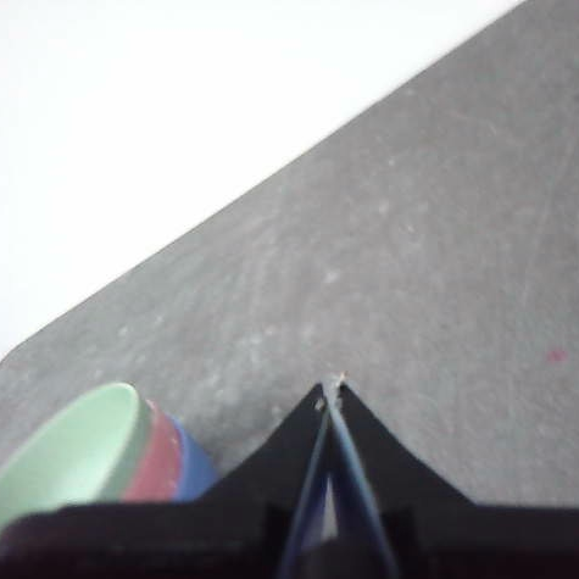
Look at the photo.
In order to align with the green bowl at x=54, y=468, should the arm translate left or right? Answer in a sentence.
Relative to my fingers, the green bowl at x=54, y=468 is on my left.
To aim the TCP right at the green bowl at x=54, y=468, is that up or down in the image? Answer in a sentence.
Per the wrist feed, pointing the jaws at the green bowl at x=54, y=468 needs a move down.
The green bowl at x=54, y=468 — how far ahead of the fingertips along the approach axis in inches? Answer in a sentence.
The approach-axis offset between the TCP and the green bowl at x=54, y=468 is 8 in.
